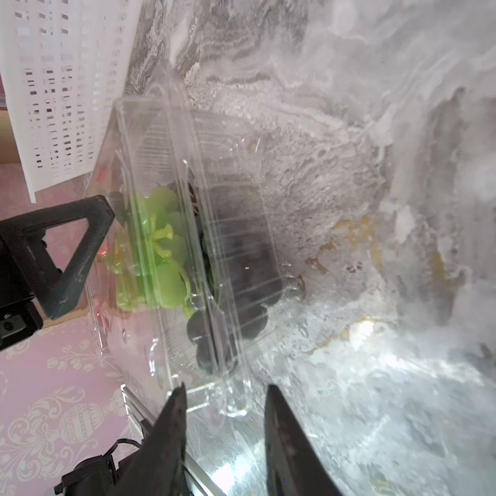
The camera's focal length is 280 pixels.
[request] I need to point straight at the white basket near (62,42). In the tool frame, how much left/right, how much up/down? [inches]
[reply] 5 in left, 5 in up
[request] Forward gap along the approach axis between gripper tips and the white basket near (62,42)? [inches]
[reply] About 7 in
